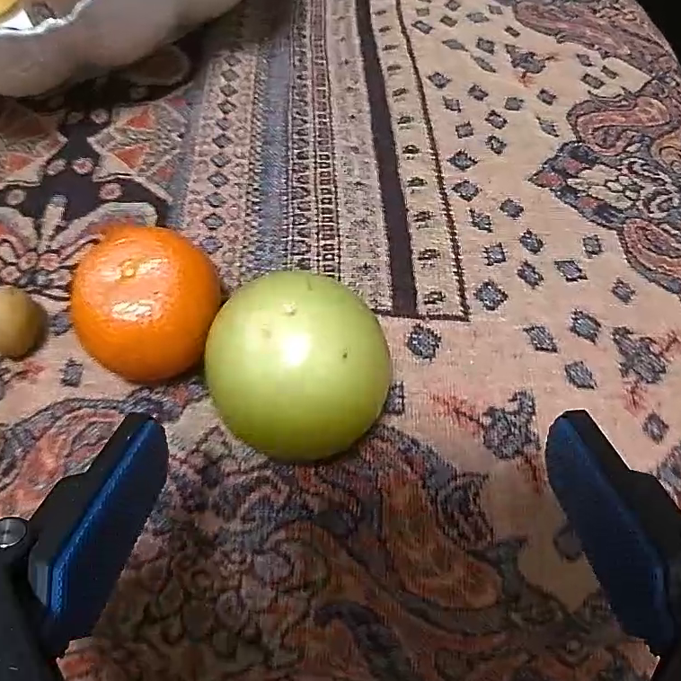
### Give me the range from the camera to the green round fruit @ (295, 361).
Around 12.4 centimetres.

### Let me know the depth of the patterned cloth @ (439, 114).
Around 22.4 centimetres.

